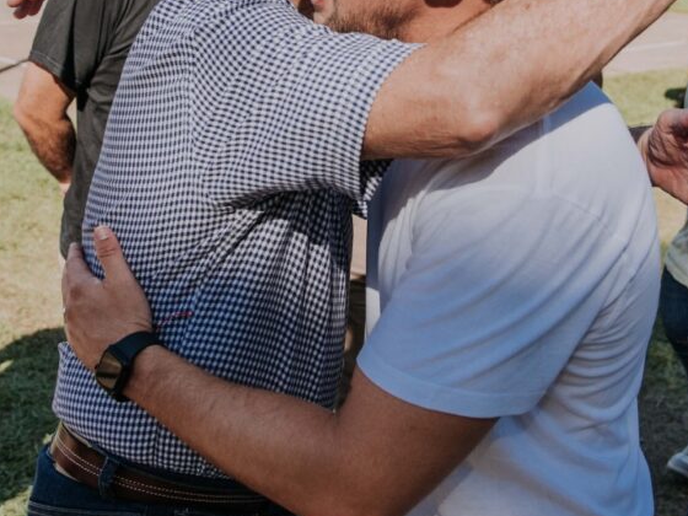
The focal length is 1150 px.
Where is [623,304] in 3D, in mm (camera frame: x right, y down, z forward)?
(346, 57, 1422)

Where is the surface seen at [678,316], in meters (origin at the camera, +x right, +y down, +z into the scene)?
(0.87, 0.15, 2.98)

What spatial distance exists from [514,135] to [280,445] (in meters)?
0.45

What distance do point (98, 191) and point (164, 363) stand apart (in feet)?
0.99

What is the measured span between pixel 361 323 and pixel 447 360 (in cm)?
250

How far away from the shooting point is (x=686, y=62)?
1411 cm

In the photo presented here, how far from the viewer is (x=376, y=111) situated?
128cm

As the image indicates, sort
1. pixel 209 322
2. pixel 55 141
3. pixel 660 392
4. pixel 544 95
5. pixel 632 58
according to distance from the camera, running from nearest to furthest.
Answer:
1. pixel 544 95
2. pixel 209 322
3. pixel 55 141
4. pixel 660 392
5. pixel 632 58

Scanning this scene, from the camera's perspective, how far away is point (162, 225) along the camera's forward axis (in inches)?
58.6

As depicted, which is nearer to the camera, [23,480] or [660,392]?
[23,480]

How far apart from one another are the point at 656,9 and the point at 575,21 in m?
0.13

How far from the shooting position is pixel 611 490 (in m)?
1.52

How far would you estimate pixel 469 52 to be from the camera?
4.17 ft

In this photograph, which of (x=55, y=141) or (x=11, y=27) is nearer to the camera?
(x=55, y=141)

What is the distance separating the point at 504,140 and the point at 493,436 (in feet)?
1.24

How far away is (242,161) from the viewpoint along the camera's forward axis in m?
1.37

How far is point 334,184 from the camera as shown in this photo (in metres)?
1.35

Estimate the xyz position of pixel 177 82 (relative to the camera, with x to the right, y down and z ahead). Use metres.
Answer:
(-0.21, -0.22, 1.47)

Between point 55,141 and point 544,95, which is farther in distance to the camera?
point 55,141

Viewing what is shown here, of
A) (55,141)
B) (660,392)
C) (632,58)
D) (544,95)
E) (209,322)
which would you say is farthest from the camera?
(632,58)

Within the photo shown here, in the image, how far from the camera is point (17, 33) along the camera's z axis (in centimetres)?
1514

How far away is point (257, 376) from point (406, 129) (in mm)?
435

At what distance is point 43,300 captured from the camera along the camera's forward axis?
604 centimetres
